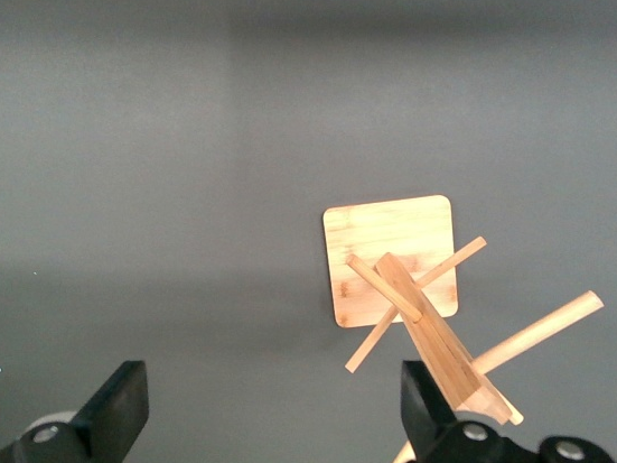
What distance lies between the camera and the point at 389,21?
0.529 m

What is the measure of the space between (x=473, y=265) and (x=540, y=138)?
180mm

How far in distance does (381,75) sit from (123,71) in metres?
0.328

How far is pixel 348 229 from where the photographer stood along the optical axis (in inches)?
22.02

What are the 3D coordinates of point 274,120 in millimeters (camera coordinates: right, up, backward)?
(-43, 142, -549)

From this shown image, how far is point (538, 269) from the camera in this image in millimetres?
576

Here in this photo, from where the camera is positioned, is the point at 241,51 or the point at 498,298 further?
the point at 498,298

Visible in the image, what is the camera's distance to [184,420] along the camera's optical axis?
61.6 cm

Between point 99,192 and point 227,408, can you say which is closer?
point 99,192

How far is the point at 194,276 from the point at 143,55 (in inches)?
11.54

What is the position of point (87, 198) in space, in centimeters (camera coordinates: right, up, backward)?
(-29.6, 4.4, -56.8)

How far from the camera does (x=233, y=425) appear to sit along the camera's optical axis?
0.616 metres

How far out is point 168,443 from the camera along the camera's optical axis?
24.46 inches

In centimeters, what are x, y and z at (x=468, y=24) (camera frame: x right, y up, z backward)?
(19.6, 25.4, -52.8)

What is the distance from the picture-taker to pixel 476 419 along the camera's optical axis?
0.576 m

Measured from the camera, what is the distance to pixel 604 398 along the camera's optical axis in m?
0.602

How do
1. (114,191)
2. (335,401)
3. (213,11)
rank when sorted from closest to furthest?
(213,11) → (114,191) → (335,401)

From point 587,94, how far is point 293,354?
1.645ft

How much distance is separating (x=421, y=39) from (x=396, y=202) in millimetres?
202

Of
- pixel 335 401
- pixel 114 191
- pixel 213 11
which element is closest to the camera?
pixel 213 11

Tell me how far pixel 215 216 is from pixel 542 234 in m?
0.426

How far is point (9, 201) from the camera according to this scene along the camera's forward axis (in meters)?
0.569

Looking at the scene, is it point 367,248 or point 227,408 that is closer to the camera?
point 367,248
